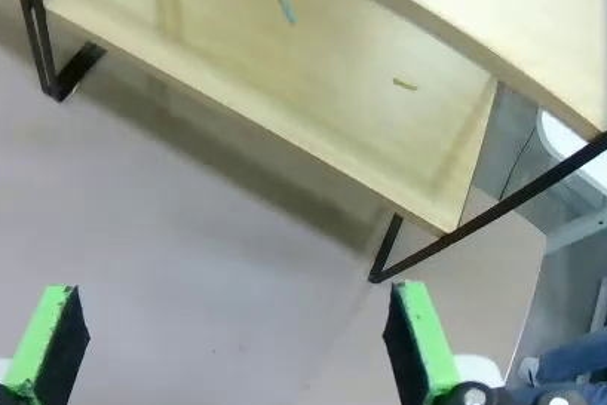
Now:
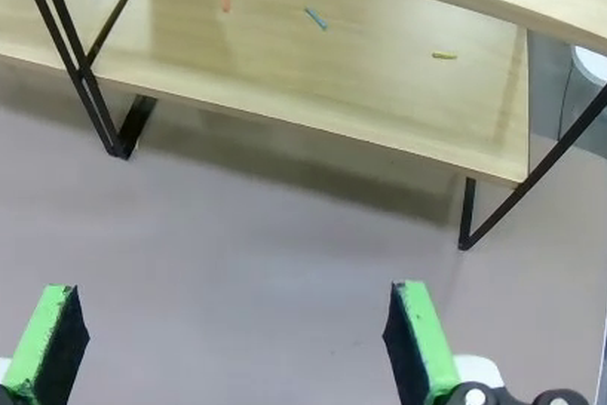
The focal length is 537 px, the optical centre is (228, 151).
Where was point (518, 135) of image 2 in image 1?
[458, 185]
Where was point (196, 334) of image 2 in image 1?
[82, 297]
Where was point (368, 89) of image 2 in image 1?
[319, 97]
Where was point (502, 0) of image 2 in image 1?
[481, 43]
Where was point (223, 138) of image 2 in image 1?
[162, 106]
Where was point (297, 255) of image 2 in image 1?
[204, 245]
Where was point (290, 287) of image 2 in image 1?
[188, 274]
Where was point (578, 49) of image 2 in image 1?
[545, 116]
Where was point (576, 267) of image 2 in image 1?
[483, 332]
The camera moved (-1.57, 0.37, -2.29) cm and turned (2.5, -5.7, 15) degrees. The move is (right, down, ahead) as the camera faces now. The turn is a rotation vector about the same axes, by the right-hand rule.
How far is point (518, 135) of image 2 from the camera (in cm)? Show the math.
Match in image 1: (458, 185)
Lens distortion: too large to triangulate
Estimated depth ≈ 42.4 cm
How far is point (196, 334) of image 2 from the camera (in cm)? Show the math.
Match in image 1: (82, 297)
Lens distortion: too large to triangulate
Estimated depth ≈ 51.6 cm
